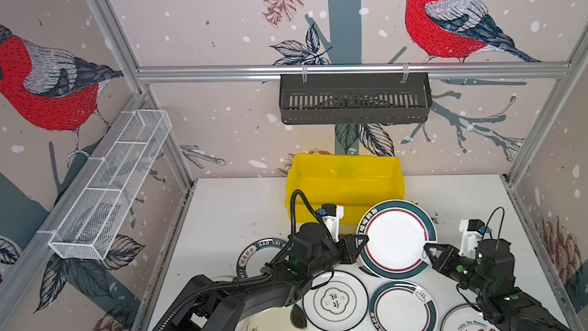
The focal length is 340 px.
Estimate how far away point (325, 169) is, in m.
1.24
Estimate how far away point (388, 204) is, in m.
0.86
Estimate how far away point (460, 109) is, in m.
1.09
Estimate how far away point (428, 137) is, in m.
1.18
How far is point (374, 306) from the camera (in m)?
0.92
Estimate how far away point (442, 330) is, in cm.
86.7
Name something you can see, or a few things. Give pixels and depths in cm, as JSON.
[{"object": "black hanging basket", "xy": [340, 99], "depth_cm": 109.7}, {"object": "aluminium cross bar", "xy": [513, 68], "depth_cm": 95.3}]
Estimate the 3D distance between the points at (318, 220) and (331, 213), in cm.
3.7
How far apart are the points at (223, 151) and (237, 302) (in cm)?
83.9
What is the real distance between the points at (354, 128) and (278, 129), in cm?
26.0
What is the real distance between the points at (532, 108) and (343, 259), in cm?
80.7
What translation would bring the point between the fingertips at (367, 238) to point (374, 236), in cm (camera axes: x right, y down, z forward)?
1.8, -0.5, 0.2
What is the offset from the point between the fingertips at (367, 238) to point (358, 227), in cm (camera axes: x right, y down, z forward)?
-2.2, -3.0, -0.7
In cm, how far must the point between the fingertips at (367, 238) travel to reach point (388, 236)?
5.5
